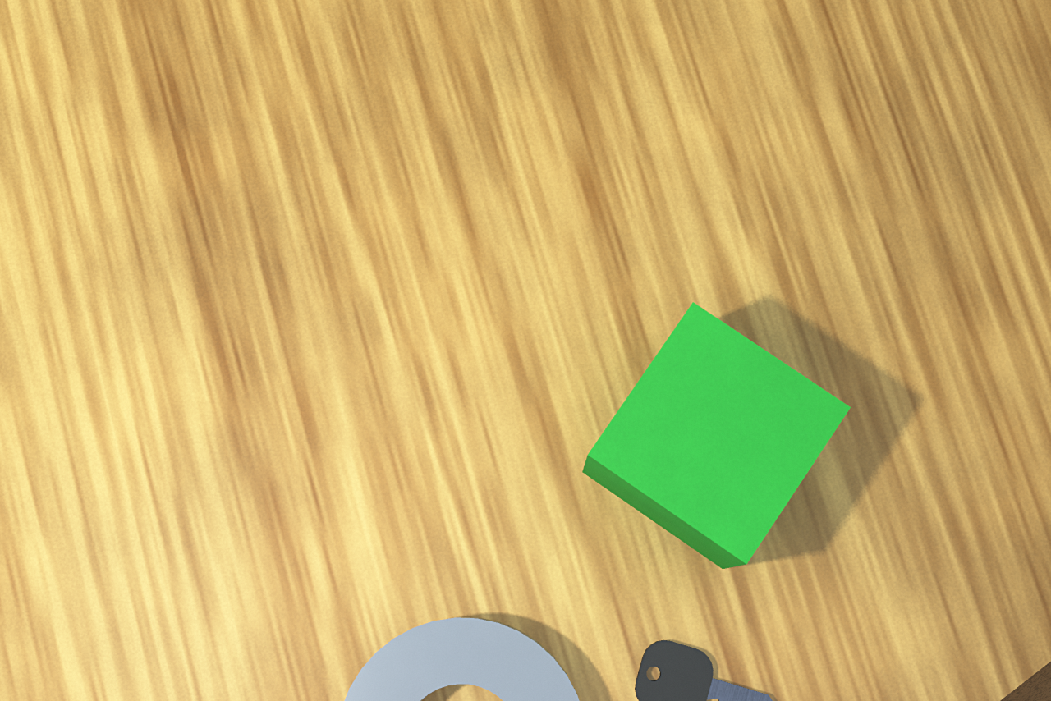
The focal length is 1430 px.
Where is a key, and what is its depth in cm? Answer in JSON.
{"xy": [686, 677], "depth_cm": 39.4}
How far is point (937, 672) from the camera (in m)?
0.396
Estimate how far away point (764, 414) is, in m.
0.361
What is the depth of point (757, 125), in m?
0.425
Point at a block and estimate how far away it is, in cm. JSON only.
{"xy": [714, 439], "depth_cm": 36.0}
